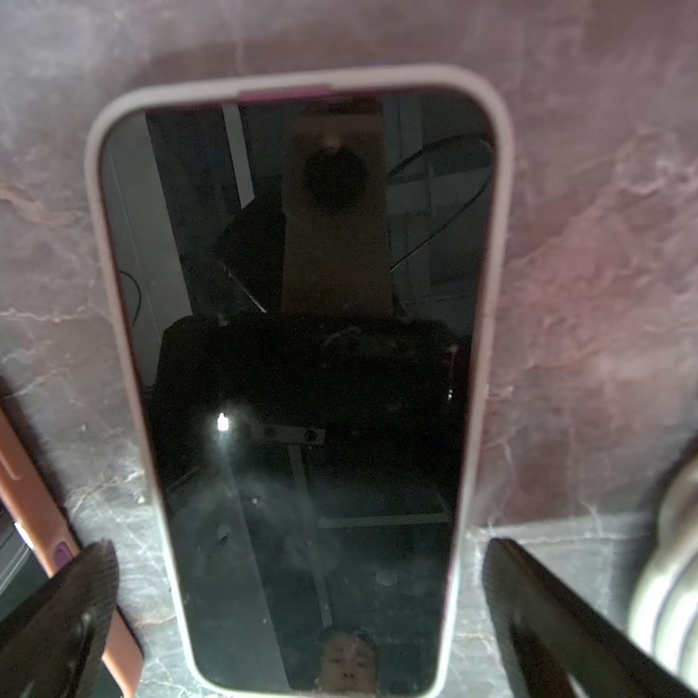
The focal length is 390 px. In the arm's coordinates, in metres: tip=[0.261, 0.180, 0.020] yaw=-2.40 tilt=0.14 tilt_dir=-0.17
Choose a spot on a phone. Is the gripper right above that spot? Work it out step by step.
Phone: at (272, 374)
Spot straight below the gripper: (297, 556)
Offset right in the image ≈ -0.006 m
Offset up in the image ≈ 0.045 m
Image right, in the arm's axes = (cos(yaw), sin(yaw)) = (cos(-2.40), sin(-2.40)) = (-0.737, -0.675)
Image up, in the arm's axes = (-sin(yaw), cos(yaw)) = (0.675, -0.737)
Move = offset right * image right + offset up * image up = -0.006 * (-0.737, -0.675) + 0.045 * (0.675, -0.737) = (0.035, -0.029) m
Target = tip + move = (0.261, 0.180) + (0.035, -0.029) = (0.296, 0.151) m
Length of the move = sqrt(0.035^2 + (-0.029)^2) = 0.045 m
Lined up (within 0.02 m)? 0.045 >= 0.02, so no
